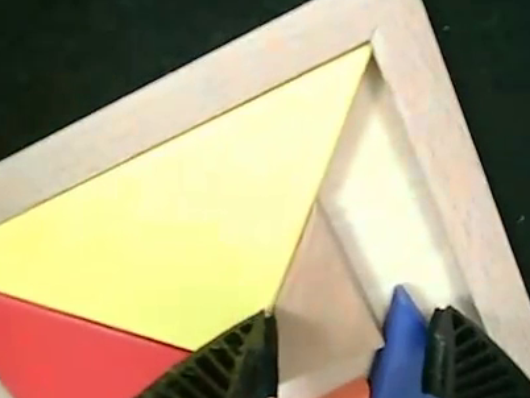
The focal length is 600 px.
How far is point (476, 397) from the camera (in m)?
0.101
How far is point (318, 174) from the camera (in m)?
0.119
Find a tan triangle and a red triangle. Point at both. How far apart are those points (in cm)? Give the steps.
Tan triangle: pixel (330, 338), depth ≈ 13.7 cm
Red triangle: pixel (73, 370), depth ≈ 13.8 cm
Offset across the image ≈ 6.0 cm
Depth offset = 13.8 - 13.7 = 0.1 cm
Straight-line distance = √(offset across the image² + depth offset²) = √(6.0² + 0.1²) = 6.0 cm
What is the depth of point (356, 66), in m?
0.110
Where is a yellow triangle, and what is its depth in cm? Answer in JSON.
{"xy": [169, 248], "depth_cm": 12.6}
